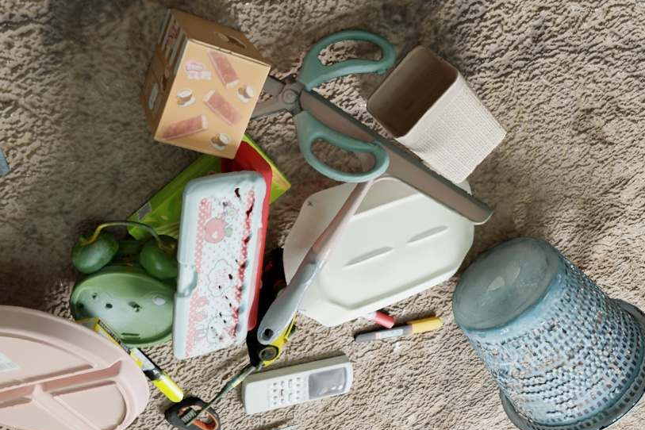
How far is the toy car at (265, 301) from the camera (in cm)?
84.1
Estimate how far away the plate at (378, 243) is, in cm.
82.3
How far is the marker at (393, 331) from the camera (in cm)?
97.2
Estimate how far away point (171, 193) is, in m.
0.750
